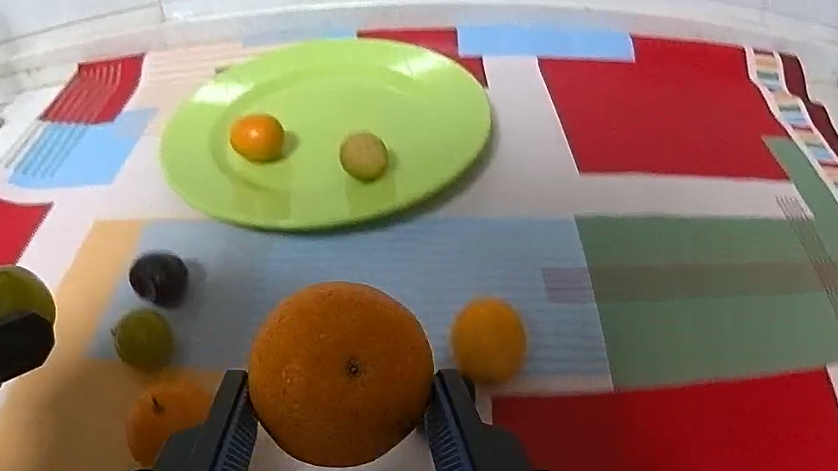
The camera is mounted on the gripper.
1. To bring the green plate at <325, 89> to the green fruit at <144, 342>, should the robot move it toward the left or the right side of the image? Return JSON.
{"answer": "left"}
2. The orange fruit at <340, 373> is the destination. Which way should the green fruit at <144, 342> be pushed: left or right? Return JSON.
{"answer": "right"}
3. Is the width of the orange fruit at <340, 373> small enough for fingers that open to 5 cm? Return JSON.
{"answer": true}
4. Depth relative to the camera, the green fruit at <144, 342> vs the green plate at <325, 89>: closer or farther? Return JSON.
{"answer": "closer"}
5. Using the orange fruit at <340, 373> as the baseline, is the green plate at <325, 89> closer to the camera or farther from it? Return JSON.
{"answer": "farther"}
